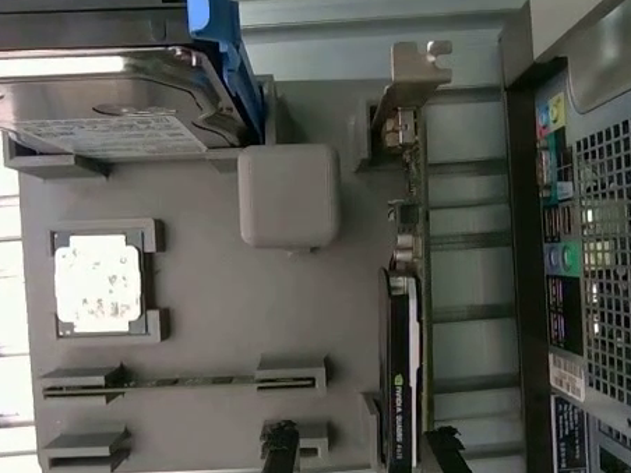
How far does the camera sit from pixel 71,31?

15.0 cm

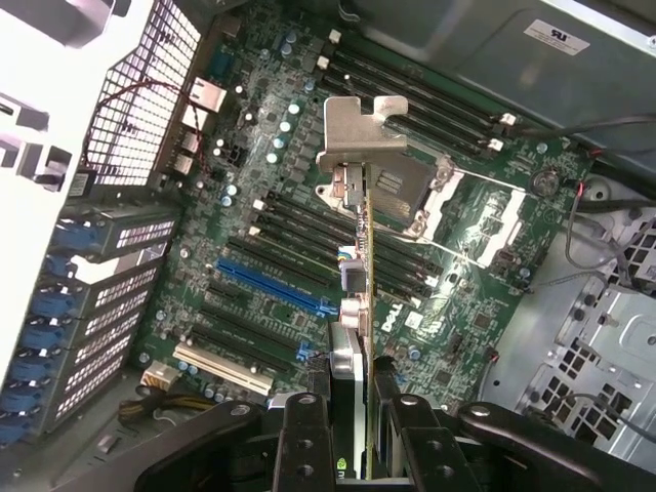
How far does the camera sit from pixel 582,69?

22.1 cm

